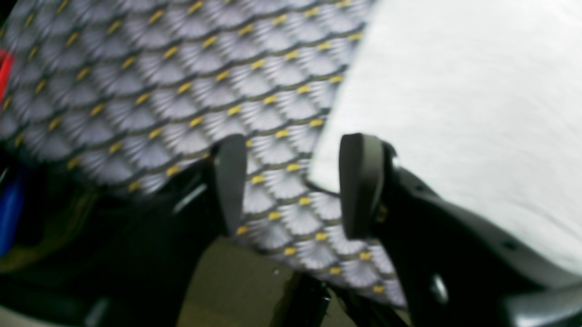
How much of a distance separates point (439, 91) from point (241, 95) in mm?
165

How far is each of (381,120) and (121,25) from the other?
0.205m

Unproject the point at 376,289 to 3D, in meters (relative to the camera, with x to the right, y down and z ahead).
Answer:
(0.064, 0.099, 0.196)

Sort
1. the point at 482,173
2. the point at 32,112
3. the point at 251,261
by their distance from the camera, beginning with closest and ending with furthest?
the point at 32,112, the point at 482,173, the point at 251,261

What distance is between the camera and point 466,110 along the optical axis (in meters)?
0.213

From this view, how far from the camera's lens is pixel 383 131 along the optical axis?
200 millimetres

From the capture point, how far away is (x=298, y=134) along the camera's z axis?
191 mm

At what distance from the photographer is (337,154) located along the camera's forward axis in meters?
0.195

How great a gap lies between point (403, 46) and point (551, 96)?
0.506ft

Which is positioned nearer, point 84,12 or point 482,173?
point 84,12

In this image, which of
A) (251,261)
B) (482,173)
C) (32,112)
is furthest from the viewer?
(251,261)

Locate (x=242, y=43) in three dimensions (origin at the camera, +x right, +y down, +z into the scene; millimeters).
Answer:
(-40, -92, 185)

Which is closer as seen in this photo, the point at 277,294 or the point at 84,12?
the point at 84,12

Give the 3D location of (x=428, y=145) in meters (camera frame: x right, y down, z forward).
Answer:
(0.111, -0.017, 0.207)

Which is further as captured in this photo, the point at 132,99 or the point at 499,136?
the point at 499,136

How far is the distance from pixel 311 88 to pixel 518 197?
20.8 cm

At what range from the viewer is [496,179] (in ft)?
0.708

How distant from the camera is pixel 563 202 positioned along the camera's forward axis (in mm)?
225

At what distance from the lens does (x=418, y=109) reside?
0.676 feet

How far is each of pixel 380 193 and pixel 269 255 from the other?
5.05 inches

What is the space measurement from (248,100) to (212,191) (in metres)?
0.118

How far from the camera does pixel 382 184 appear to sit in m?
0.079

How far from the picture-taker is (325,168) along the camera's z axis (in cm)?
19.3
